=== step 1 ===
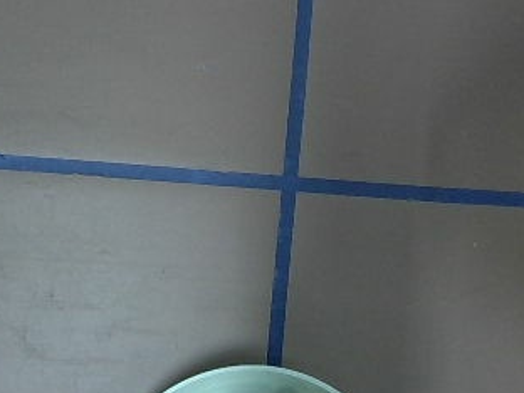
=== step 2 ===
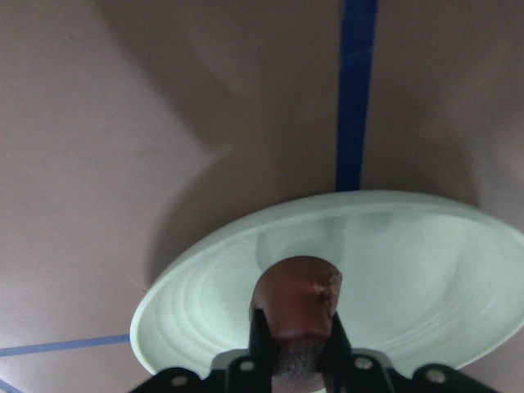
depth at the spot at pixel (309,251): 185mm
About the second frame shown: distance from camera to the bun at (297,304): 151mm
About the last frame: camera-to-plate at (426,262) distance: 198mm
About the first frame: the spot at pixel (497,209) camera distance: 525mm
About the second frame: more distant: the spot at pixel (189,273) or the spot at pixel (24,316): the spot at pixel (24,316)
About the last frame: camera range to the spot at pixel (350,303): 219mm
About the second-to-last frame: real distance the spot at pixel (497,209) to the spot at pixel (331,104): 130mm
